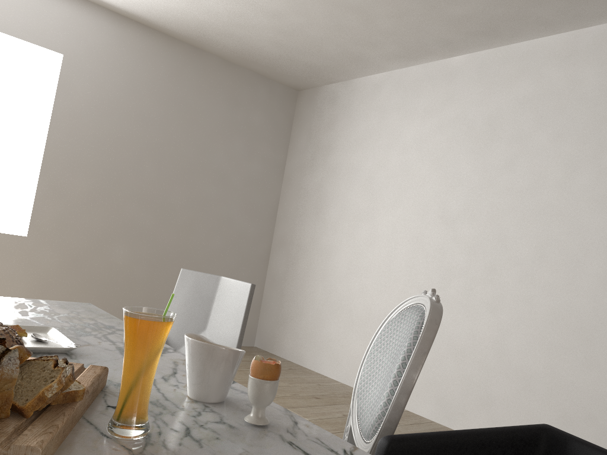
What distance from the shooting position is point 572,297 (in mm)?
2732

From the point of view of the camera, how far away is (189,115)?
13.8ft

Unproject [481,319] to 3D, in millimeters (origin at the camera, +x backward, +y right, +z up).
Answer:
(-3098, 1050, -543)

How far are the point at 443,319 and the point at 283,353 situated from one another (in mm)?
1615

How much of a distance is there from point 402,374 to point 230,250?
3525mm

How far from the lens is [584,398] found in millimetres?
2610

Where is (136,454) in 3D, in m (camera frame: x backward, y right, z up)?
(-0.64, -0.20, -0.28)

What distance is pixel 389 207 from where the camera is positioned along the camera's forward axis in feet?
12.5

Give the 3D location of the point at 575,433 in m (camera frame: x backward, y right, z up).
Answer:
(-2.61, 1.35, -1.02)

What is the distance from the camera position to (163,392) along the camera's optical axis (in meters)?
0.91

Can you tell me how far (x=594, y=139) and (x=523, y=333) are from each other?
3.62ft

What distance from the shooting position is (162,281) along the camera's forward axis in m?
4.14

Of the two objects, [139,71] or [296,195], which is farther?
[296,195]

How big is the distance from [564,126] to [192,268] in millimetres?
2871

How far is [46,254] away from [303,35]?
232 centimetres

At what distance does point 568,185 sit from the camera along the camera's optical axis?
9.33 feet

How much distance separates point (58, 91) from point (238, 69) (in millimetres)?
1484

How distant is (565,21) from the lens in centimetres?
289

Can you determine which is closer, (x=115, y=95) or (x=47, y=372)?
(x=47, y=372)

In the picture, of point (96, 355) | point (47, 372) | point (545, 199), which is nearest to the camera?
point (47, 372)

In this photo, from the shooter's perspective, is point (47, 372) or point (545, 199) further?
point (545, 199)

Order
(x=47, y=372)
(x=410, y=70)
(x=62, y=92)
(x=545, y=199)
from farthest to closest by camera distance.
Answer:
(x=410, y=70)
(x=62, y=92)
(x=545, y=199)
(x=47, y=372)

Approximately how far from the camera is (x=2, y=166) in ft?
12.3
